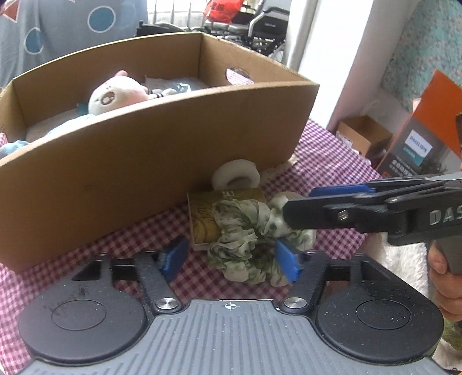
Does sliding the white tape roll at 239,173 across to the box at 69,189 bring it closer to the camera or take it farther from the camera?
Answer:
closer
To bring the white tape roll to the box at 69,189, is the motion to the right or to the left in the image?
Answer:
left
Is the white tape roll less than 0.06 metres in width? Reply YES or NO.
Answer:
YES
